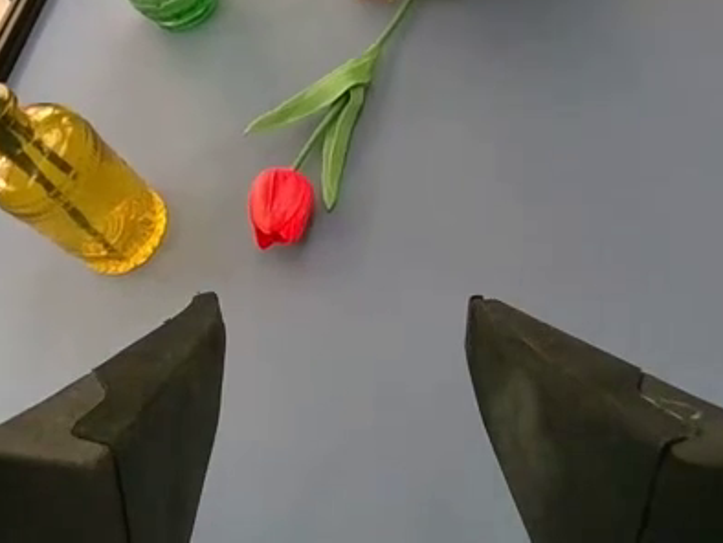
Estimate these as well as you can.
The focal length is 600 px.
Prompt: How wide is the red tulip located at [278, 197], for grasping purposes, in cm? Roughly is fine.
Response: 3 cm

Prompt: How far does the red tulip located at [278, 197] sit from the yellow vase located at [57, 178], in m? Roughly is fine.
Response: 0.11 m

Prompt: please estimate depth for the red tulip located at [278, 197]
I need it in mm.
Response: 317 mm

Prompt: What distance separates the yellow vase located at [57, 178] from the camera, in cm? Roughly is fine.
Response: 30 cm

